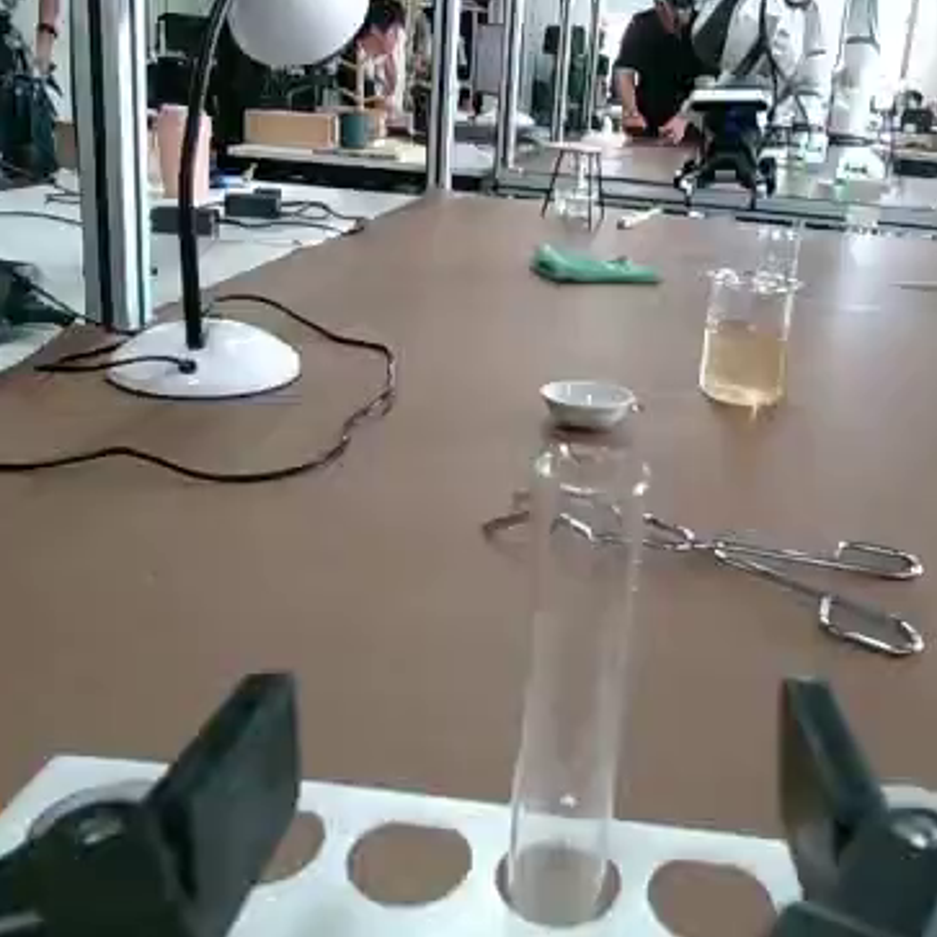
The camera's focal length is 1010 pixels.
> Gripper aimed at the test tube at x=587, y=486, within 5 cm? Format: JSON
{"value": true}
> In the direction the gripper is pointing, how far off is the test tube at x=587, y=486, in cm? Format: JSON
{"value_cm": 3.1}
